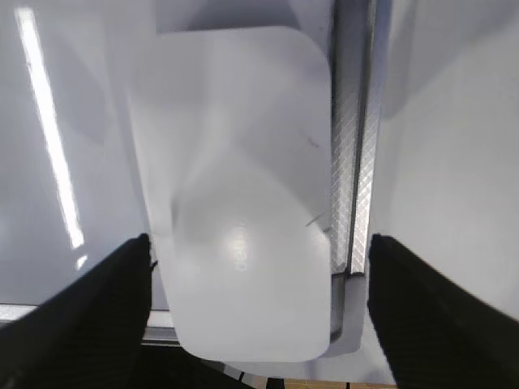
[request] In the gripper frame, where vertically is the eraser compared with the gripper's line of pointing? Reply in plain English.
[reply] Looks like 1.6 centimetres up.
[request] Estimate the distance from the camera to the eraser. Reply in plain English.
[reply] Roughly 12.7 centimetres.
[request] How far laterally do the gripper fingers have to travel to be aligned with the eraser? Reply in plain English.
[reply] Just about 0.5 centimetres left.
